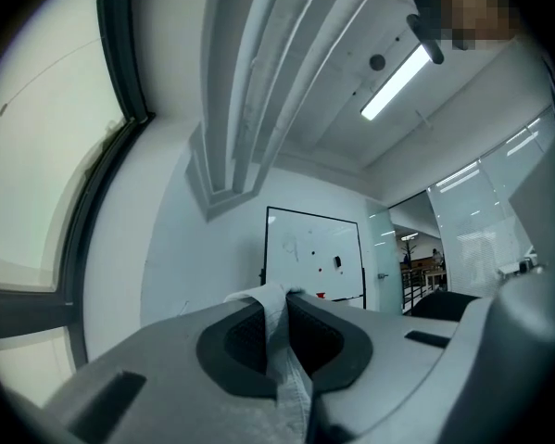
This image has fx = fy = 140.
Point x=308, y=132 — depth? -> Depth: 212.5 centimetres.
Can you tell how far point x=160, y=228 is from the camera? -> Roughly 38.8 centimetres from the viewpoint.
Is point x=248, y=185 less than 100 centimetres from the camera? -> No.
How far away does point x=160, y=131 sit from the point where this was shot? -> Roughly 44.6 centimetres from the viewpoint.
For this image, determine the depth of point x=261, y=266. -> About 137.4 centimetres from the camera.
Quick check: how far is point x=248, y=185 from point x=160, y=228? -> 136.2 centimetres or so.
